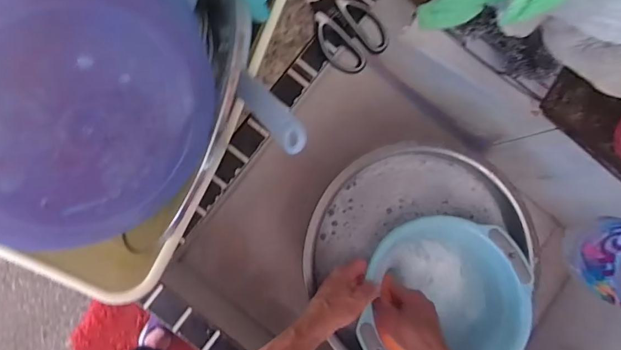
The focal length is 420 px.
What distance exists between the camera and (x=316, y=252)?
2.004 feet

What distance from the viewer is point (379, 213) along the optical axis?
635 mm

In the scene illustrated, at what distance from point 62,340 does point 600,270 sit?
1.19 meters

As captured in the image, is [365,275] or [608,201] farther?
[608,201]

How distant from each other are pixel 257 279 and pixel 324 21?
0.42 metres

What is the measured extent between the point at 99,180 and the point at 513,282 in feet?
1.91

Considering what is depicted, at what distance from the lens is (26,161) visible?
20.7cm

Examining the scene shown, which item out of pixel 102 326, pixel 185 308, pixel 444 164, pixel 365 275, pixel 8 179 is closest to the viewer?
pixel 8 179

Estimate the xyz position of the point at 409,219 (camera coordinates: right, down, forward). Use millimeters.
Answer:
(142, 67, 645)

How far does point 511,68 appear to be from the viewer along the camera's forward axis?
1.743 feet

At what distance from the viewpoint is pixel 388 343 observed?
56.4 cm

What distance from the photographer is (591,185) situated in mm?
680

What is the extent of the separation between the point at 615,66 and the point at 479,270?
0.35 metres

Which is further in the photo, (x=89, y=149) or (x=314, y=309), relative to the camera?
(x=314, y=309)

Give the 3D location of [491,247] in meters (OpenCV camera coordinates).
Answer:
(0.256, 0.106, 0.642)

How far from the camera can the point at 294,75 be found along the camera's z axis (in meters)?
0.53

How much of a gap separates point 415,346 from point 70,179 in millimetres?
443

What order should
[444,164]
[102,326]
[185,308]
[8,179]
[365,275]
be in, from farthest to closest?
[102,326] > [444,164] > [365,275] > [185,308] > [8,179]

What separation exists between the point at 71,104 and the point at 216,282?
50.0 centimetres

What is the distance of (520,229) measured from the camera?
0.67 m

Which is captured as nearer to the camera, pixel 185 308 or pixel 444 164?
pixel 185 308

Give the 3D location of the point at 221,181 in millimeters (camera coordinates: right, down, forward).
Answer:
(-110, 9, 493)

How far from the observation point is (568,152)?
25.84 inches
